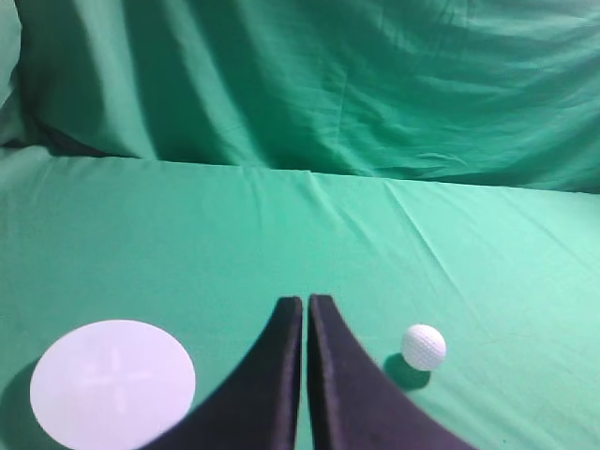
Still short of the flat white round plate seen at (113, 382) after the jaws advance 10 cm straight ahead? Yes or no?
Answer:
Yes.
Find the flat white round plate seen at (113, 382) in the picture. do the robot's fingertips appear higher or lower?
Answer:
Higher.
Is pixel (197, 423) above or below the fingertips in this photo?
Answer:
Below.
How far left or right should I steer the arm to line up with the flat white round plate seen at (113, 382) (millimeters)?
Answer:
146 mm left.
